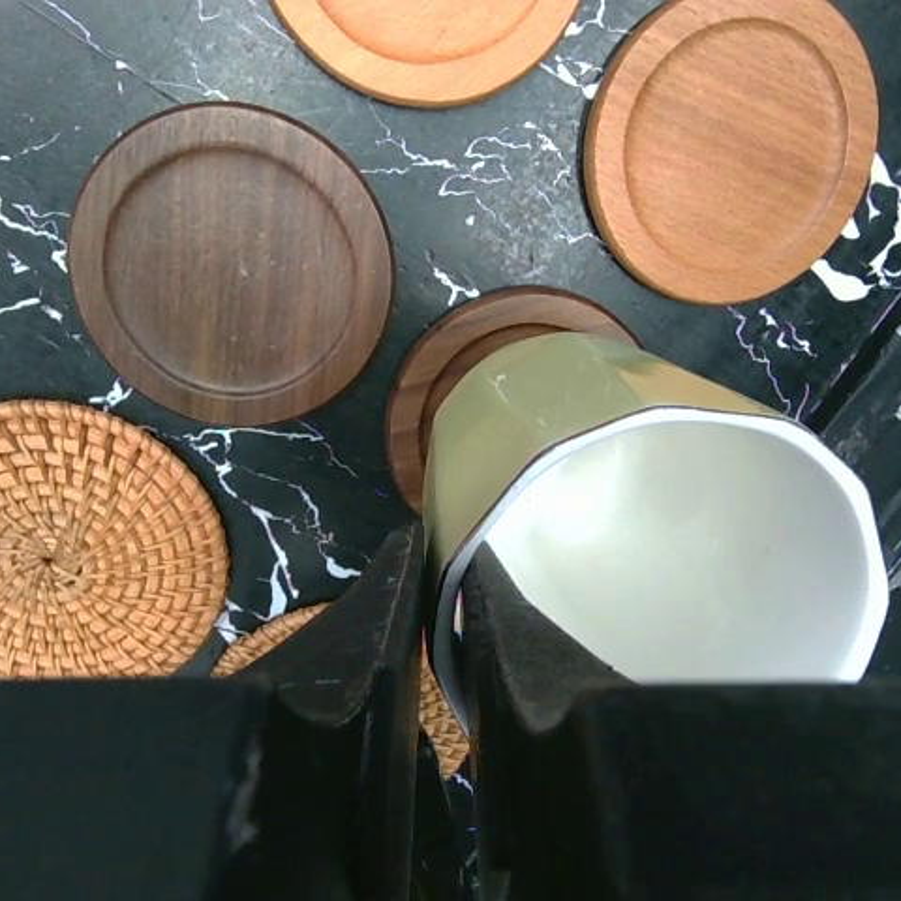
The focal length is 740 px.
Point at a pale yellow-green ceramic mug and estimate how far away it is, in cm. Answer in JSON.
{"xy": [667, 517], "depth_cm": 17.9}
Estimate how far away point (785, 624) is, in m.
0.148
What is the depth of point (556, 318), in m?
0.224
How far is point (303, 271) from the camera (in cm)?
20.9
